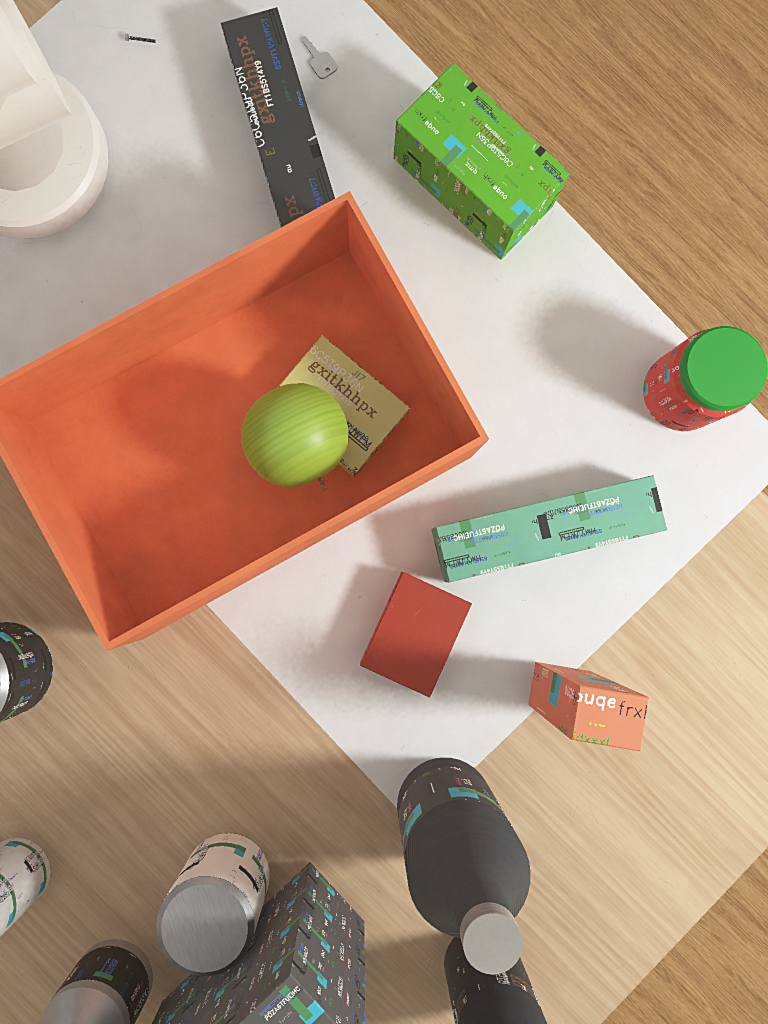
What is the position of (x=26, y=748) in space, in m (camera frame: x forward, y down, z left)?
(0.810, 0.187, 0.283)

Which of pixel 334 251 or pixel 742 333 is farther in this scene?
pixel 334 251

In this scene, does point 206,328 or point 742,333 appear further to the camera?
point 206,328

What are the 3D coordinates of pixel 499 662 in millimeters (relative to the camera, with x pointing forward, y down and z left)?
(822, 121, -93)

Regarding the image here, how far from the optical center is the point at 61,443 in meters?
0.821

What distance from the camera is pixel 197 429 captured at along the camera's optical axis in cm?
82.4

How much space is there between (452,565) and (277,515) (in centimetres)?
14.9

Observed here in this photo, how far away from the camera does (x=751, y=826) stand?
0.819 metres

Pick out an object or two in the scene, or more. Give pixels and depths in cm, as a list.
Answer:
- can [214, 905]: 68.8 cm

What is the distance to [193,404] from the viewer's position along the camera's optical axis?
0.825 meters

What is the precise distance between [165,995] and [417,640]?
0.342 metres

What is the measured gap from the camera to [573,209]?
1.743m

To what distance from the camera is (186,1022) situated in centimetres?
68.0

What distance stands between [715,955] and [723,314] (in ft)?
3.492

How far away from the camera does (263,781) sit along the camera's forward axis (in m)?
0.813

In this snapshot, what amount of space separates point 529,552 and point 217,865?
0.320 meters

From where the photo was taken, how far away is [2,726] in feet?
2.661

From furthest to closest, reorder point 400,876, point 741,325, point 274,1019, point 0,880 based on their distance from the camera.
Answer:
point 741,325
point 400,876
point 0,880
point 274,1019
